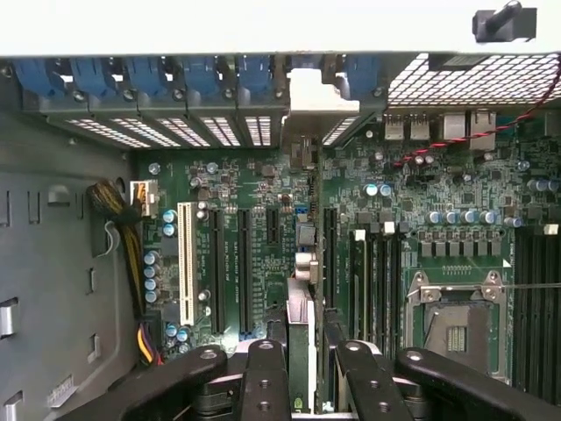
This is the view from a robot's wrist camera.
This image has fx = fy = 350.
what depth is the point at <110, 402> at
No need to be exact. -> ~8 cm
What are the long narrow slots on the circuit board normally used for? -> Plugging in cards or memory modules
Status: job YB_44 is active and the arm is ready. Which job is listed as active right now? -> YB_44
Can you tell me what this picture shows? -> A black robotic gripper reaches into an open computer case with a large green circuit board inside.
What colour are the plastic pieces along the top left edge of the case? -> Blue
